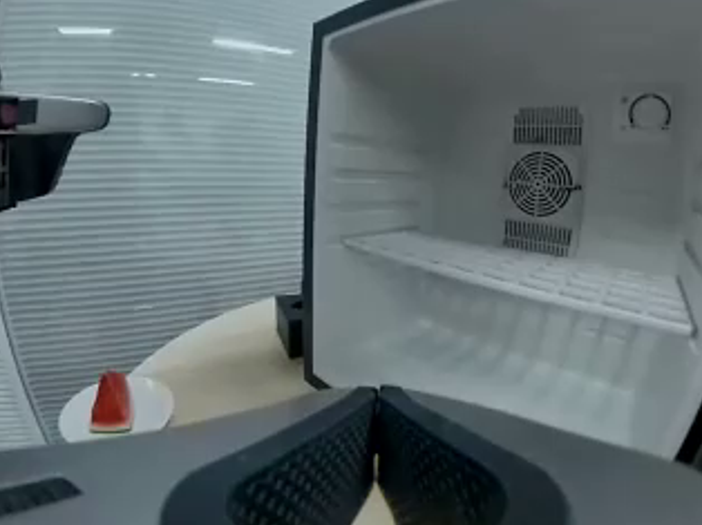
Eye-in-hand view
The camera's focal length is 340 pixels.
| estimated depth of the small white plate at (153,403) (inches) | 14.4 |
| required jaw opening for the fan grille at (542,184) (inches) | 3.2 |
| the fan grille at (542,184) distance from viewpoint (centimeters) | 39.5 |
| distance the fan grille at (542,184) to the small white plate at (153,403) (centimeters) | 57.7 |
